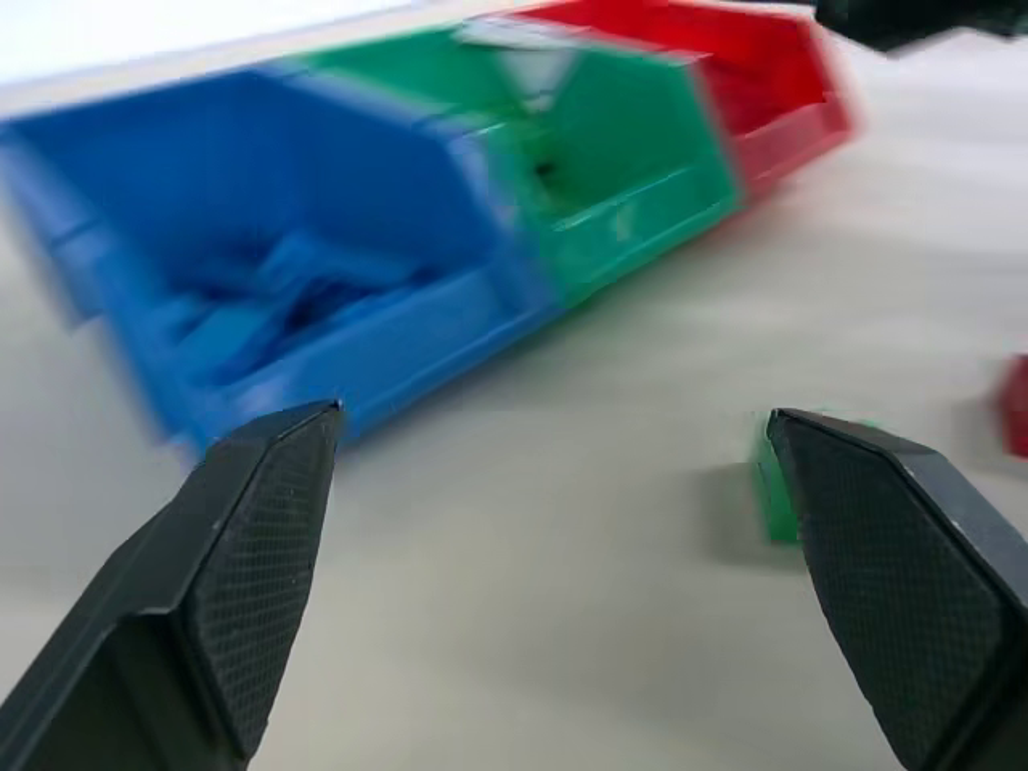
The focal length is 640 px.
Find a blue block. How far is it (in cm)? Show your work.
Position in the image: (408, 309)
Opposite edges: (108, 321), (453, 127)
Span in the image = sqrt((453 - 108)**2 + (321 - 127)**2) = 396 px
Physical span ~ 11.6 cm
Distance = focal length * physical span / span in the image = 640 * 11.6 / 396 = 18.7 cm
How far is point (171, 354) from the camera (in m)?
0.159
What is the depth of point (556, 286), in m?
0.214
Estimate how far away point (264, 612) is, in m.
0.070
